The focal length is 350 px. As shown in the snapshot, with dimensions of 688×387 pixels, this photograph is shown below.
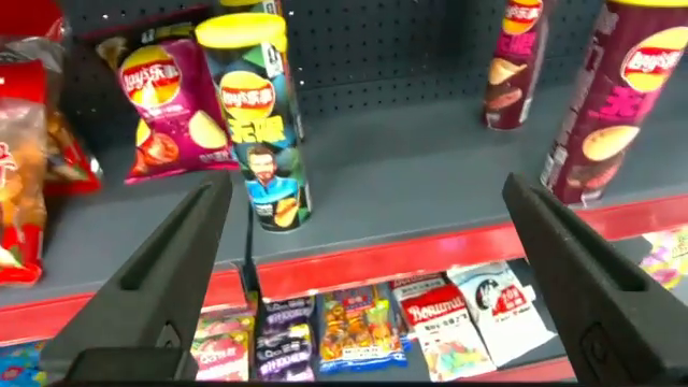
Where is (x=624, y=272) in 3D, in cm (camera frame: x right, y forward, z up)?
(6.8, 8.6, -1.8)

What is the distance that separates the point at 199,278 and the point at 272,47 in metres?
0.226

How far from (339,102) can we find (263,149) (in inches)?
11.61

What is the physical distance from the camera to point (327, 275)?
14.59 inches

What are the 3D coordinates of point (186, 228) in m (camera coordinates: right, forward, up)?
(-0.044, 0.101, -0.008)

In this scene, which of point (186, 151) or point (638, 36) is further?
point (186, 151)

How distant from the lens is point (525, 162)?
17.97 inches

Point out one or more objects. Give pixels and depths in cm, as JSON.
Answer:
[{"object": "green-and-black can", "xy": [258, 124], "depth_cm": 31.1}]

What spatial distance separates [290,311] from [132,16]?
0.586 metres

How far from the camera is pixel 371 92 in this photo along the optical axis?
1.938 ft

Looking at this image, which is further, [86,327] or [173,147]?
[173,147]

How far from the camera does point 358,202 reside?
1.375 ft

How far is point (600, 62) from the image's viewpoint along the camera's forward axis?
1.046 feet

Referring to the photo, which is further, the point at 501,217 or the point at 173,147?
the point at 173,147

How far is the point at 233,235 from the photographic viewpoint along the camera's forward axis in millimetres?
396

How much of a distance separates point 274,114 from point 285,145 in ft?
0.108

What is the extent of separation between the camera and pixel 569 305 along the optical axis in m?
0.094

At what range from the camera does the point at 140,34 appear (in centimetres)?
46.5
